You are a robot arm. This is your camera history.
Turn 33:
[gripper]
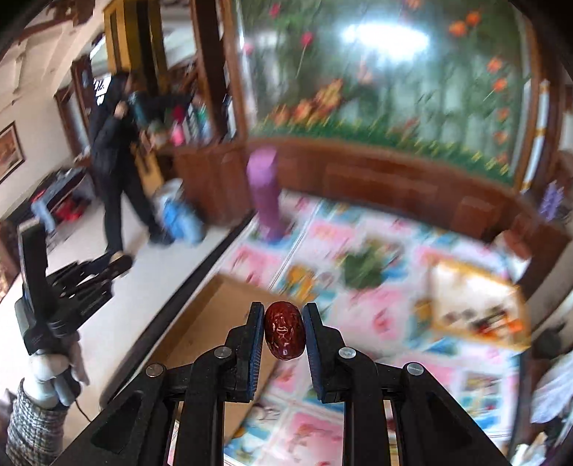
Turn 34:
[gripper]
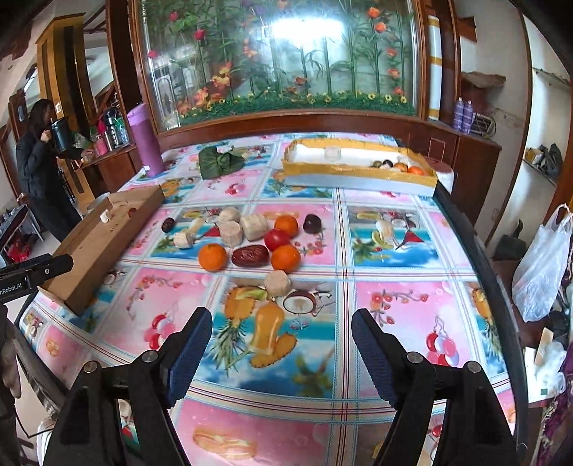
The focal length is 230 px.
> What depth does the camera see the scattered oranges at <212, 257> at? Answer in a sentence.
The depth is 254 mm.
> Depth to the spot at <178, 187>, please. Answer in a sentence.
That's 476 mm.
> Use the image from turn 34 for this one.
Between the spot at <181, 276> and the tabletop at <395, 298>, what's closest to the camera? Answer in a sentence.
Pretty sure it's the tabletop at <395, 298>.
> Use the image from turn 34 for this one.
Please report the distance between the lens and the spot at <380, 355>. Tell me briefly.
Maybe 69 mm.
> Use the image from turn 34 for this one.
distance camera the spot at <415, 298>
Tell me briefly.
About 211 mm.
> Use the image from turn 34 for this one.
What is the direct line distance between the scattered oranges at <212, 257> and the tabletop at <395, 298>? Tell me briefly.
About 212 mm.
